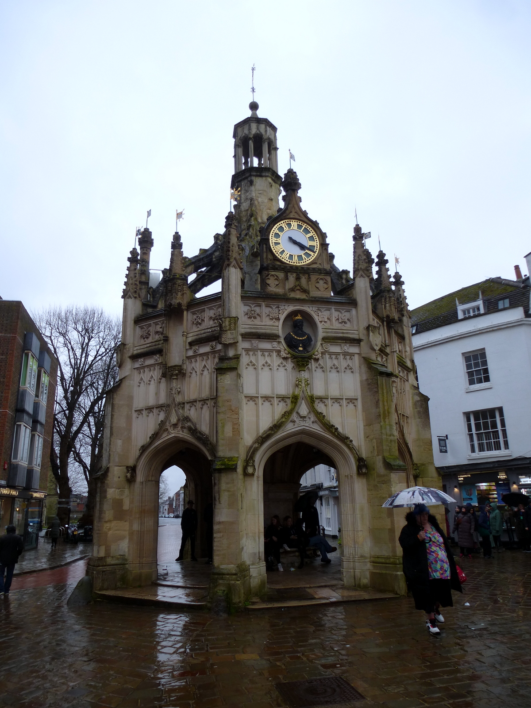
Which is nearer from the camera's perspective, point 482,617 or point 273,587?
point 482,617

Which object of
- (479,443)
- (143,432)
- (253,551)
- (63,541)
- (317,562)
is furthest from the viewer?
(63,541)

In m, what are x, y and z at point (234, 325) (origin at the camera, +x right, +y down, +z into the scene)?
(-0.77, -0.70, 12.63)

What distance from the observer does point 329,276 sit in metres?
14.5

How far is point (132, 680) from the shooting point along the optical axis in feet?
20.7

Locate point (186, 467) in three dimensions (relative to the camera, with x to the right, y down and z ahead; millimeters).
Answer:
(-2919, 4171, 18656)

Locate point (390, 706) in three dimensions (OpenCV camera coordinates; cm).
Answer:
(132, 371, 534)

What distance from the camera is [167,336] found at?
13.8 m

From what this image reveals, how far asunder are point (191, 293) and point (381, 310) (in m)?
5.71

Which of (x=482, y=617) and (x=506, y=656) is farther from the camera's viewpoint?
(x=482, y=617)

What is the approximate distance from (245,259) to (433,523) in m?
12.2

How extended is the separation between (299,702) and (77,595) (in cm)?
799

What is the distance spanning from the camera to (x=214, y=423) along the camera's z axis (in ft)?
41.5

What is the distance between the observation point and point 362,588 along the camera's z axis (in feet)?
39.0

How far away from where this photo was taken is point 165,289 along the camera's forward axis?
14711 millimetres

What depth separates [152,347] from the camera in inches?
563

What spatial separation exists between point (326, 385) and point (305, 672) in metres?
7.65

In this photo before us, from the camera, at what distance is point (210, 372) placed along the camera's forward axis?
13.2 meters

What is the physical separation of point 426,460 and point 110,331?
1012 inches

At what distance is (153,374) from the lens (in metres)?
14.1

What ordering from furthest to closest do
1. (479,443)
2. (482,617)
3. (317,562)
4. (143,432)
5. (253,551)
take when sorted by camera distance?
(479,443), (317,562), (143,432), (253,551), (482,617)

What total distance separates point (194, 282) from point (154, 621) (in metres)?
10.5

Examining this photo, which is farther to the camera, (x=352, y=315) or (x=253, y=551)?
(x=352, y=315)
